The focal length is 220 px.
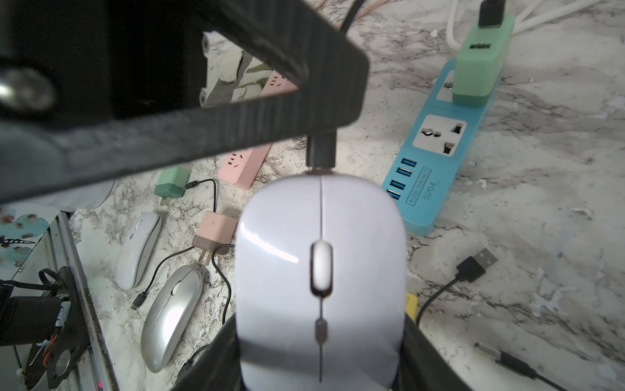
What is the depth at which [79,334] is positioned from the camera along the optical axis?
327mm

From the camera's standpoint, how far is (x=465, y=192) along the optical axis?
0.640ft

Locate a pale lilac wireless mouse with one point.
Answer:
(321,271)

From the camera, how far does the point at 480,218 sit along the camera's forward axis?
18.3cm

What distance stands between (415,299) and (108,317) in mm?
433

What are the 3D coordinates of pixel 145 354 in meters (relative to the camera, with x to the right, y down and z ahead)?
(-0.196, 0.173, 0.253)

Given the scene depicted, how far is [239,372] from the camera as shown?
0.252ft

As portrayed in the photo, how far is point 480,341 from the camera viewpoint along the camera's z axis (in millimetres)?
157

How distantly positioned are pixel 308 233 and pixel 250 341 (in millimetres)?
36

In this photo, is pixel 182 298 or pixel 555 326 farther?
pixel 182 298

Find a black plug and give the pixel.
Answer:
[321,151]

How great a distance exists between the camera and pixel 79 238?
0.457 metres

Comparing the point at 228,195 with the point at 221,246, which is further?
the point at 228,195

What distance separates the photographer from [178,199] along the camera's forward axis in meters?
0.364

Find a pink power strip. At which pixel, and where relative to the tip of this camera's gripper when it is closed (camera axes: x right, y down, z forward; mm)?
(247, 166), offset (-89, -85, 194)

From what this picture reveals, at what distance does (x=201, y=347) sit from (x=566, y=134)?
400mm

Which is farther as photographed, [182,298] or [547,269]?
[182,298]

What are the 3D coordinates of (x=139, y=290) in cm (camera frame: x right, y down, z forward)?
(-26.0, 13.3, 32.4)

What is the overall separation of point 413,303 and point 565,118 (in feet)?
0.635

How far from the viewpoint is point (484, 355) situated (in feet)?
0.503
